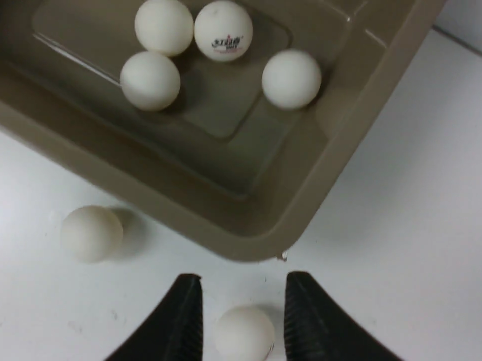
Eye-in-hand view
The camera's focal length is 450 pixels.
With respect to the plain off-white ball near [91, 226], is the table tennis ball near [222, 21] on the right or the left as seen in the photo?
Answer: Right
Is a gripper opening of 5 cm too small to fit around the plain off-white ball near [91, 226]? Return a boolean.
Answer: False
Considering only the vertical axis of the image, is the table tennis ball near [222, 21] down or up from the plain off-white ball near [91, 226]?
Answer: Up
